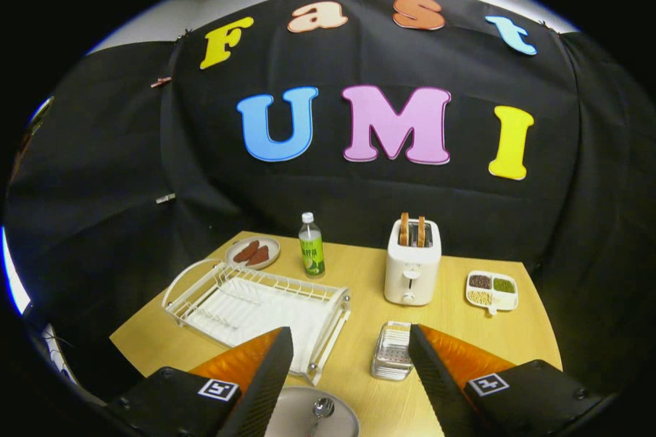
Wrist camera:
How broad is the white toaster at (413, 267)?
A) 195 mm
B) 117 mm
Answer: B
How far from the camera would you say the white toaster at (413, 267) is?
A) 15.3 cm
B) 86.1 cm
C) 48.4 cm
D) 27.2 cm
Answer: C
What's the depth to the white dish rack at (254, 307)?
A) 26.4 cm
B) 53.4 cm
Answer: B
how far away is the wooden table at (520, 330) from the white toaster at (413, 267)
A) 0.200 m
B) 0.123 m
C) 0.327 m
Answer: C
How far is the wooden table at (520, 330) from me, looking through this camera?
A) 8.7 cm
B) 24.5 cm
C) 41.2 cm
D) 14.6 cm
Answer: C
